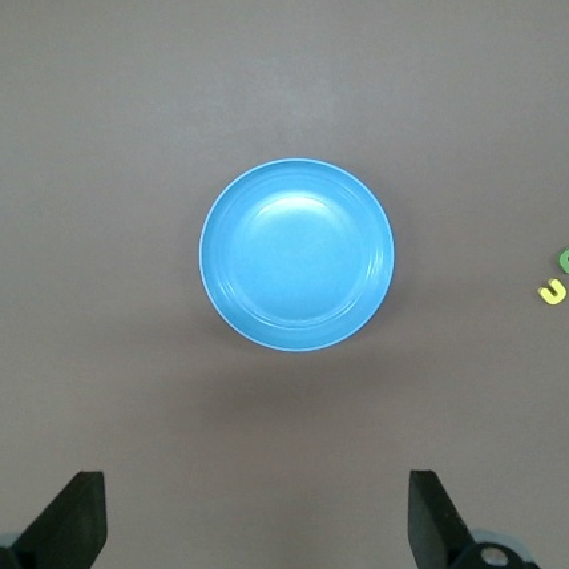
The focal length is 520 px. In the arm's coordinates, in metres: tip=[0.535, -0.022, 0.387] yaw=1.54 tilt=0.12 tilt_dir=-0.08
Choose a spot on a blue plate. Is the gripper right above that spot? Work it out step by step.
Blue plate: pixel (297, 241)
Going straight down, the gripper lands at: (283, 271)
Error right in the image ≈ 0.014 m
Error up in the image ≈ 0.031 m
Image right, in the arm's axes = (cos(yaw), sin(yaw)) = (cos(1.54), sin(1.54)) = (0.031, 1.000)
Image up, in the arm's axes = (-sin(yaw), cos(yaw)) = (-1.000, 0.031)
Move = error right × image right + error up × image up = 0.014 × (0.031, 1.000) + 0.031 × (-1.000, 0.031) = (-0.031, 0.015) m
New position = tip + move = (0.535, -0.022) + (-0.031, 0.015) = (0.504, -0.007) m
Length of the move = √((-0.031)² + 0.015²) = 0.034 m
Lined up (within 0.02 m)? 0.034 ≥ 0.02, so no
